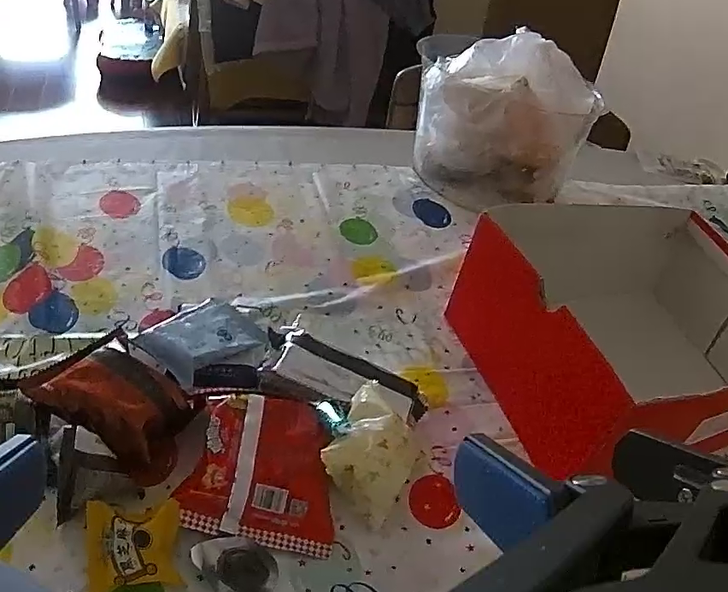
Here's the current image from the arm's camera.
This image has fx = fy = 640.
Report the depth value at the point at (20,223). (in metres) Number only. 0.531
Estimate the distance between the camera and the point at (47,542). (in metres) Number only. 0.315
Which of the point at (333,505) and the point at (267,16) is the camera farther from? point at (267,16)
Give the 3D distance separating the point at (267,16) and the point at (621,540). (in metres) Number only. 2.033
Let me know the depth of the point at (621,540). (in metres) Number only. 0.088
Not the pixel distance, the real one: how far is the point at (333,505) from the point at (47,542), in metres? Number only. 0.176
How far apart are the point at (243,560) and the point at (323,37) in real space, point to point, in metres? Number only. 1.890
